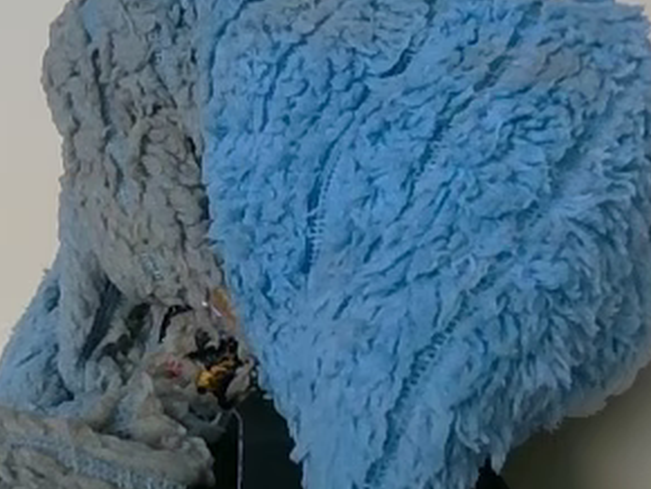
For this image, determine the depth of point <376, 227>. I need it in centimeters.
9.6 cm.
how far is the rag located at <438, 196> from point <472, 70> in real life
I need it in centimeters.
1.7 cm.
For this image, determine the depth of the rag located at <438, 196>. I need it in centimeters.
9.6 cm.
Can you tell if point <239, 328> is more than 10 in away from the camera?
No.
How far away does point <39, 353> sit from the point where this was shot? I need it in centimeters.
11.0 cm.
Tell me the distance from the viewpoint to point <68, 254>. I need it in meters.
0.114 m.
